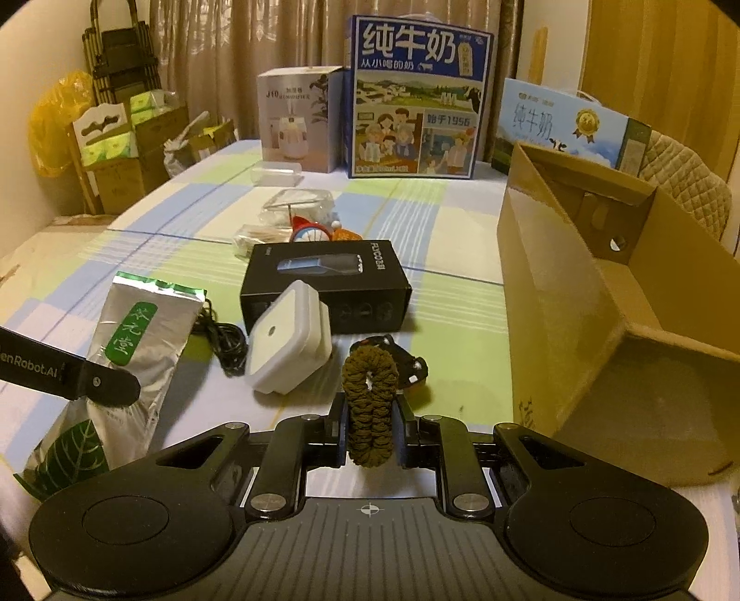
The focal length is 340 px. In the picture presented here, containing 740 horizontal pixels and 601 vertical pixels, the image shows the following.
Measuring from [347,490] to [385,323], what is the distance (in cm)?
13.3

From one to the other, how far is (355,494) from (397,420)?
0.303 feet

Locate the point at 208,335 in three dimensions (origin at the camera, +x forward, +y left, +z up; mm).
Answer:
(252, 125, -12)

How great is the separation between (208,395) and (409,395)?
0.140 m

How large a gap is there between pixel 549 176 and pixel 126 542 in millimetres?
446

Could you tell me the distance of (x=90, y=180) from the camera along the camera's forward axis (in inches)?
38.05

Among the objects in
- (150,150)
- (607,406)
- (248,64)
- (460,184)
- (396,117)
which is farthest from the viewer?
(248,64)

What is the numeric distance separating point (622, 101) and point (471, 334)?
2.199 feet

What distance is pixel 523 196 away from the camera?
0.899 feet

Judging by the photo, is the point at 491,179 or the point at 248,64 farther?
the point at 248,64

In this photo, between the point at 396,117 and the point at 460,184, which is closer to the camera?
the point at 396,117

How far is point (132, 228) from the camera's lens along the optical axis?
0.411 m

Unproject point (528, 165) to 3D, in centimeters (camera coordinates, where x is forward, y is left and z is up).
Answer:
(25.8, -13.8, 13.4)

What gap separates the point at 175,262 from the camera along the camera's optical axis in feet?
1.136

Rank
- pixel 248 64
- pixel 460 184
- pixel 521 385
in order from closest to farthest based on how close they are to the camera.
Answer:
pixel 521 385
pixel 460 184
pixel 248 64

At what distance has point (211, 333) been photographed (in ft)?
0.807

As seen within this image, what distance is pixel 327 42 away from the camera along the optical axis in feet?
3.632

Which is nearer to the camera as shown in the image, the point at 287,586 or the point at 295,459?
the point at 287,586

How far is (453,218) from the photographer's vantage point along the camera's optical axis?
438 mm

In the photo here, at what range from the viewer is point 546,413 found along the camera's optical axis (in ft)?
0.523

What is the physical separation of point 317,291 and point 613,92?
2.409 ft

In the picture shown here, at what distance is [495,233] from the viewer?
41.8 cm

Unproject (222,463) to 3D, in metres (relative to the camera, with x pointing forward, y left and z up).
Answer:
(0.068, 0.033, -0.032)
